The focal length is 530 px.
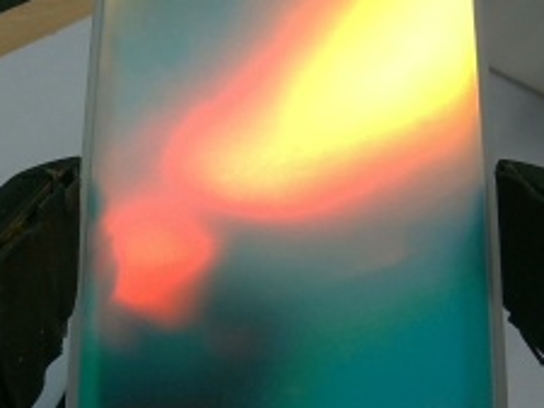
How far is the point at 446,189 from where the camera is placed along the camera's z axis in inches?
3.37

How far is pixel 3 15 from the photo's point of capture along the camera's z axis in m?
0.428

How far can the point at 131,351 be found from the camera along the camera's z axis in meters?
0.079

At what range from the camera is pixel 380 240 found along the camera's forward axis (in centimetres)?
8.4

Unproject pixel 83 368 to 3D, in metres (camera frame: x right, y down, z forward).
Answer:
(-0.029, 0.025, 0.079)

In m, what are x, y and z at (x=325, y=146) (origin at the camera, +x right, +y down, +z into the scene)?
(0.008, -0.009, 0.084)

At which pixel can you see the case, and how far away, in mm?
(286,175), 84 mm

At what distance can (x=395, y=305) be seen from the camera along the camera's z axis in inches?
3.28

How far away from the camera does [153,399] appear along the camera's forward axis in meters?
0.079

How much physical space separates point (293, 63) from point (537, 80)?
28.9 centimetres

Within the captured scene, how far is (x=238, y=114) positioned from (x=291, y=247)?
0.89 inches

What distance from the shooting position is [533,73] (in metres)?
0.322

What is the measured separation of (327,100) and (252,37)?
0.63 inches

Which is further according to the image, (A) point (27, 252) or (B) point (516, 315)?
(B) point (516, 315)

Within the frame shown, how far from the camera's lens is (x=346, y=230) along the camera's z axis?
8.4cm
